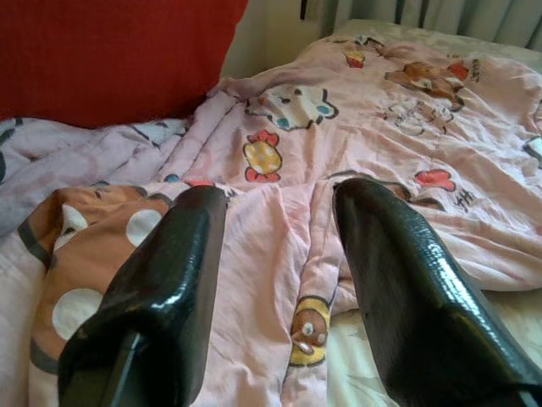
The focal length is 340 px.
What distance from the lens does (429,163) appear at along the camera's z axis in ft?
1.967

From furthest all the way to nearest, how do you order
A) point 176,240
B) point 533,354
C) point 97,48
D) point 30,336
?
point 97,48
point 533,354
point 30,336
point 176,240

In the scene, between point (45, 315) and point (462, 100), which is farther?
point (462, 100)

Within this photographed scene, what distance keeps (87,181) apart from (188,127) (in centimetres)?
22.9

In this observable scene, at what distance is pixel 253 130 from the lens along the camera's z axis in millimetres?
630

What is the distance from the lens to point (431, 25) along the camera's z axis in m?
1.228

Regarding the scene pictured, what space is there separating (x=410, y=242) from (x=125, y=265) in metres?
0.055

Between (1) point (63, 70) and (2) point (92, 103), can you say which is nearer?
(1) point (63, 70)

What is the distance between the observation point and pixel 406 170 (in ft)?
1.903

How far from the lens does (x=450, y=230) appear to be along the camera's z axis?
1.486ft

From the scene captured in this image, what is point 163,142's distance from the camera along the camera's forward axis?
521mm

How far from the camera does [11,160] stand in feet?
1.273

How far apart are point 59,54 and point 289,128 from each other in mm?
379

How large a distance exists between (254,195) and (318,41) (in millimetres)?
808

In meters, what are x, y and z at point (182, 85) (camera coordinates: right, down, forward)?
(-0.166, -0.223, 0.651)

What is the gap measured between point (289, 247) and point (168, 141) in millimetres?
273

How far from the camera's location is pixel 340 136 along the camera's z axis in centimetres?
64.6

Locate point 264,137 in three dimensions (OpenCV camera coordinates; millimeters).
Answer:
(-7, -114, 611)

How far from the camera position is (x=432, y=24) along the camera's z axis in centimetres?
122.5

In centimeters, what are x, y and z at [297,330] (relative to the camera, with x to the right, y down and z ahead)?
(3.0, 13.1, 34.5)

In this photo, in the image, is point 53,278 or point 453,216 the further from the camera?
point 453,216

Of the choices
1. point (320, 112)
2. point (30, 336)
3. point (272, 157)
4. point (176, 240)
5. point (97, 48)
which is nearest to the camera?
point (176, 240)

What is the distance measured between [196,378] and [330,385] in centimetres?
31.7
